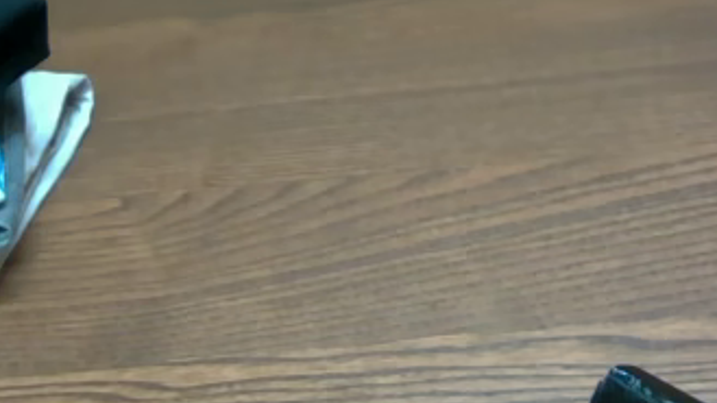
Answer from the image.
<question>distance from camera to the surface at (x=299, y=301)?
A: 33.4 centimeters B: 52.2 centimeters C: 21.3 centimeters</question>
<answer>A</answer>
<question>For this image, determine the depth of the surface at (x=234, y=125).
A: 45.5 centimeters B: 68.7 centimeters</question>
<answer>A</answer>
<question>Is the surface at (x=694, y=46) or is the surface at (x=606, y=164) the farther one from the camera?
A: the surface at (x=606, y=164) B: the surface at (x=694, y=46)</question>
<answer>B</answer>
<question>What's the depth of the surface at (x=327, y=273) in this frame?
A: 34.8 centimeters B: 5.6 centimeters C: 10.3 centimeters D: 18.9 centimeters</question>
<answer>A</answer>
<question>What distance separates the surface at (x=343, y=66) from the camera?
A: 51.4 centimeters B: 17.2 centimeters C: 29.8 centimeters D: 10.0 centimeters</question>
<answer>A</answer>
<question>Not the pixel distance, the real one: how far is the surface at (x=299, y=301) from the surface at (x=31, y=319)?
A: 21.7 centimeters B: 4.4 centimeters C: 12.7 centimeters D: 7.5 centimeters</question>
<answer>C</answer>
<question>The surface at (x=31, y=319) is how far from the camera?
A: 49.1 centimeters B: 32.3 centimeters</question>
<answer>B</answer>
